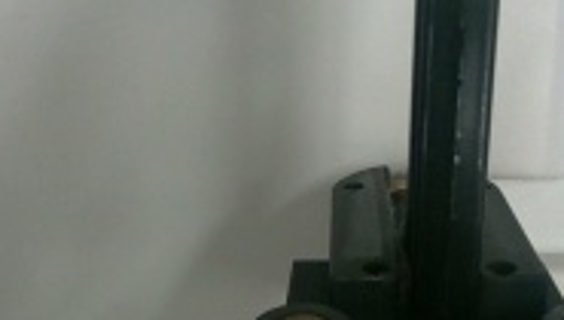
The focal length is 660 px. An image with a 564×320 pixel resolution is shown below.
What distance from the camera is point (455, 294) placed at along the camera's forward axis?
0.250 ft

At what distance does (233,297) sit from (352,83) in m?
0.06

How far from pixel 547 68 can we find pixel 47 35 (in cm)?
10.6

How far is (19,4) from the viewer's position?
141 mm

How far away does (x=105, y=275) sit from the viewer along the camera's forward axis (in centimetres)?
15.8

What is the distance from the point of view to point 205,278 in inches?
6.14

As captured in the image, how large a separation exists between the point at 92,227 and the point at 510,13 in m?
0.10

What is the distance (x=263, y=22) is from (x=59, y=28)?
0.04m

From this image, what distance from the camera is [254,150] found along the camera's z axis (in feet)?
0.48

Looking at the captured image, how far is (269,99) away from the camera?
0.472 feet

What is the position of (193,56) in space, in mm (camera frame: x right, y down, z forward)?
(-18, -21, 143)

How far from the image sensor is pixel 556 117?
0.471 feet

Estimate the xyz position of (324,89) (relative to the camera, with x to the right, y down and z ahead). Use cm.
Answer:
(0.9, -1.5, 14.2)

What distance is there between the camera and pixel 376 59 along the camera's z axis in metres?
0.14

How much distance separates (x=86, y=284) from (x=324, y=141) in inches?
2.59

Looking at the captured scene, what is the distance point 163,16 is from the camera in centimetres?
14.1

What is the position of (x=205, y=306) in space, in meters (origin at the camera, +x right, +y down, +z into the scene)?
(-0.018, 0.035, 0.158)

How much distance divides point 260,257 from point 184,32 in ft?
0.17
